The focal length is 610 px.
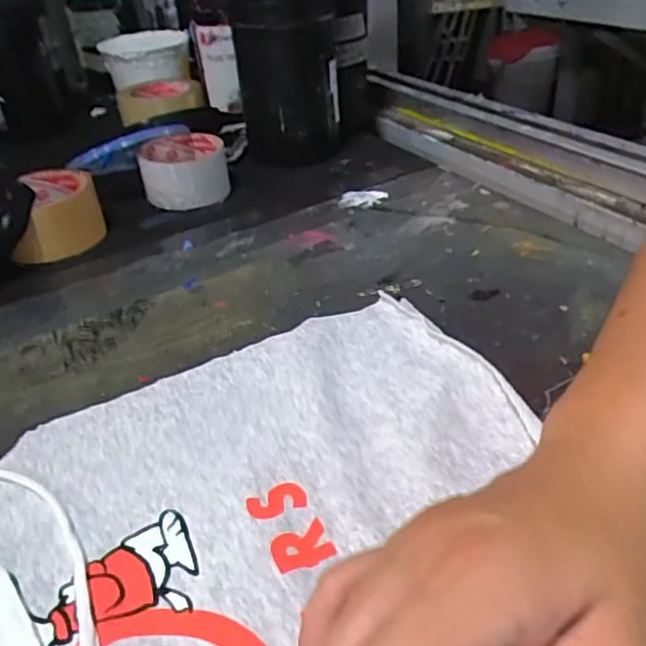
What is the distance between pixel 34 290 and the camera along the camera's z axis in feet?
1.649

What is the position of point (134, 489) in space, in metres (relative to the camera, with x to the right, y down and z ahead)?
(-0.094, 0.083, 0.304)

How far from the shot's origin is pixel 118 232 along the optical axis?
0.559m

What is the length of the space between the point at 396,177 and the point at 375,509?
1.318 ft

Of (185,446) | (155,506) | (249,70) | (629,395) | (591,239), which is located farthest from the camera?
(249,70)

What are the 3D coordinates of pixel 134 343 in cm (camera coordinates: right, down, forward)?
(-12.9, 1.4, 41.8)

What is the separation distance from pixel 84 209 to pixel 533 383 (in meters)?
0.393

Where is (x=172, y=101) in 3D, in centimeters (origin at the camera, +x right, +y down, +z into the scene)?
(-18.9, -27.7, 76.4)

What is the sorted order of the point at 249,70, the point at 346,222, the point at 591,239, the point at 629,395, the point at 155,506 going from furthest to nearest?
the point at 249,70
the point at 346,222
the point at 591,239
the point at 155,506
the point at 629,395

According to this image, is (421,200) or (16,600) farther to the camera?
(421,200)

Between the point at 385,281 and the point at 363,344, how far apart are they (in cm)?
8.7

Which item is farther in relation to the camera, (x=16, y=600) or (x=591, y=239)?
(x=591, y=239)

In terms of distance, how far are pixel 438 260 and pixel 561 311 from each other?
10.4cm

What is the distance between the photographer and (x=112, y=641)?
24.2 cm

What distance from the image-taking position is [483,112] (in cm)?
67.8

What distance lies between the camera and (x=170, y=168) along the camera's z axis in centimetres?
55.7

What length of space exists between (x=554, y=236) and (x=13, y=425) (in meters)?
0.413

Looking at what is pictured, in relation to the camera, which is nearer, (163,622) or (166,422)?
(163,622)

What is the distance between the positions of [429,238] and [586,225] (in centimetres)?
15.1

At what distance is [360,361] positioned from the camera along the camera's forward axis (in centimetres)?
37.6

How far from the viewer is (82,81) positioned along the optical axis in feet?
3.287

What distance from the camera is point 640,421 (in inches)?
8.79

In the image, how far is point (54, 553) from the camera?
278 millimetres
